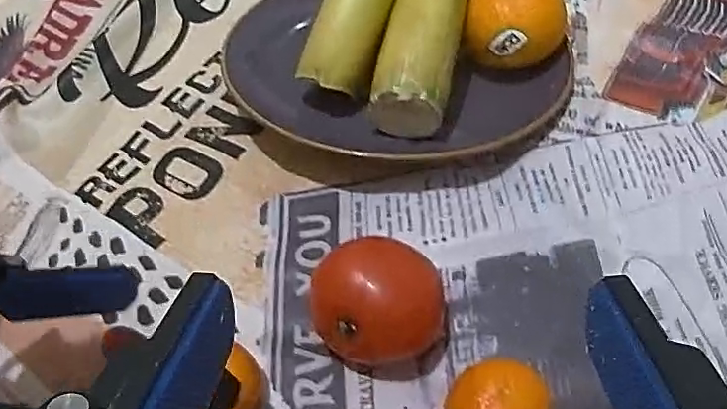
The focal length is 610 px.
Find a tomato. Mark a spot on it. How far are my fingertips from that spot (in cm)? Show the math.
Where the fingertips would meet: at (410, 304), depth ≈ 12.9 cm
Tomato: at (376, 299), depth ≈ 20.5 cm
Ahead = object depth - fingertip depth = 20.5 - 12.9 = 7.6 cm
Right of the fingertips ≈ -1.1 cm
Down from the fingertips ≈ 1.9 cm
Total distance = sqrt(ahead^2 + right^2 + down^2) = sqrt(7.6^2 + (-1.1)^2 + 1.9^2) = 7.9 cm
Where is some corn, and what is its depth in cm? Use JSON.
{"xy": [350, 26], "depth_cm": 30.2}
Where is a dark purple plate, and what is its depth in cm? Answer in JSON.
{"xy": [492, 111], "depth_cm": 31.1}
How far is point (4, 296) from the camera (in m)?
0.165
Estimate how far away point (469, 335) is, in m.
0.232
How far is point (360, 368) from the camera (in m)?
0.222
